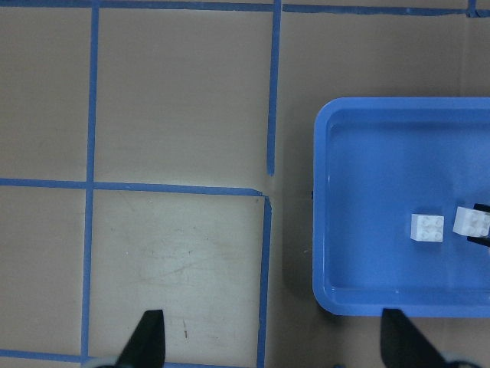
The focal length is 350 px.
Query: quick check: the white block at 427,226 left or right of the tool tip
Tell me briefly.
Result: In this image, the white block at 427,226 sits on the gripper's right.
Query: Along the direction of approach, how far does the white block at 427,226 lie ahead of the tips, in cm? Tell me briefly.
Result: To be level with the white block at 427,226, the gripper must still advance 27.6 centimeters.
